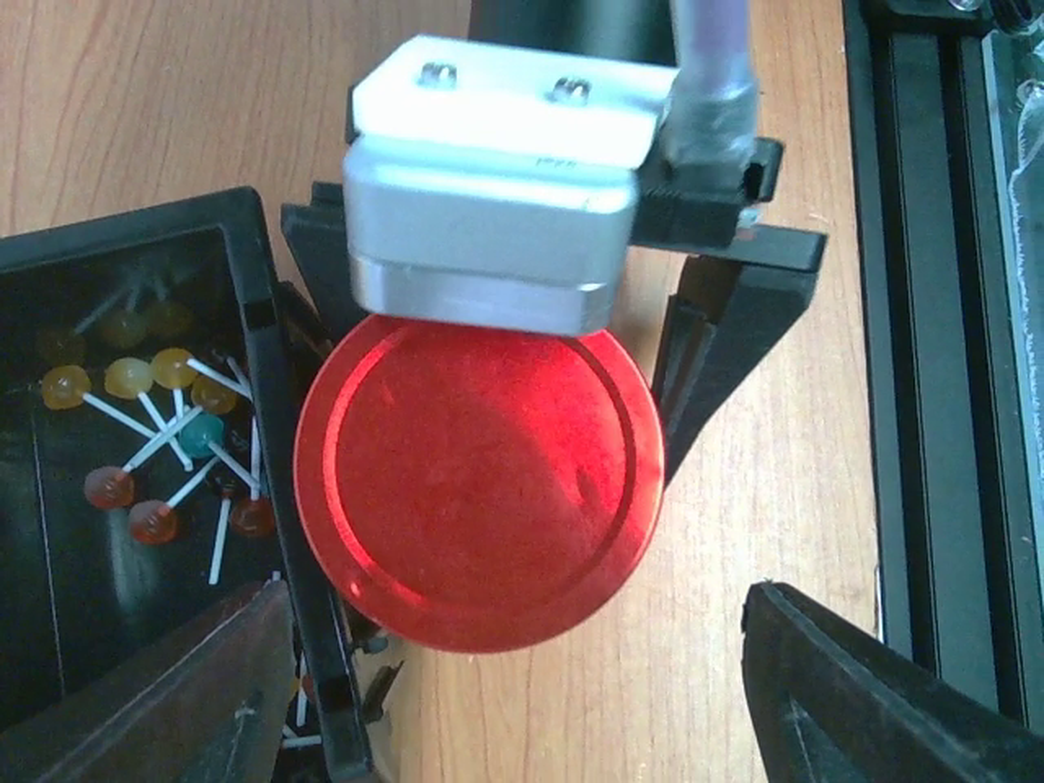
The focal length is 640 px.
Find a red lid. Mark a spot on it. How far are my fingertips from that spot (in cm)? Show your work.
Where the fingertips would meet: pixel (520, 624), depth ≈ 9.5 cm
Red lid: pixel (480, 465), depth ≈ 10.7 cm
Ahead = object depth - fingertip depth = 10.7 - 9.5 = 1.2 cm
Right of the fingertips ≈ -0.7 cm
Down from the fingertips ≈ -2.3 cm
Total distance = sqrt(ahead^2 + right^2 + down^2) = sqrt(1.2^2 + (-0.7)^2 + (-2.3)^2) = 2.7 cm
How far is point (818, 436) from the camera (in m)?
0.233
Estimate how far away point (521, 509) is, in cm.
10.6
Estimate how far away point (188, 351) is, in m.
0.220
